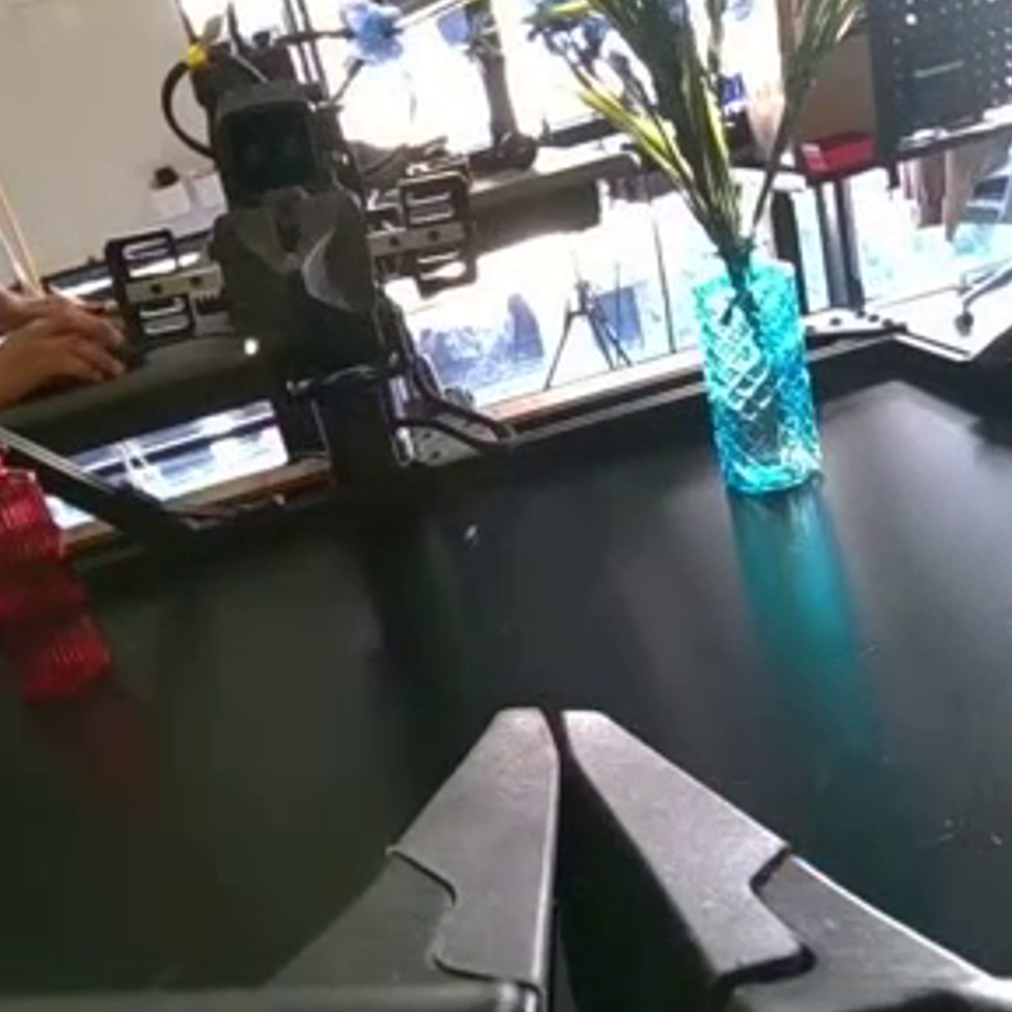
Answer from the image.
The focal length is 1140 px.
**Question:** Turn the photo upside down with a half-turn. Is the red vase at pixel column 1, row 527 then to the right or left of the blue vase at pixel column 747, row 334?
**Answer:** right

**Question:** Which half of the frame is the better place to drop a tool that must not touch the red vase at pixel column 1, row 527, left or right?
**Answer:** right

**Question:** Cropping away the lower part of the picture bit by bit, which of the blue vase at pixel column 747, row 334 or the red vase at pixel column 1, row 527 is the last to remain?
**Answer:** the blue vase

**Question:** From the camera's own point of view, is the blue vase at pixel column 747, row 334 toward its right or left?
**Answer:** right

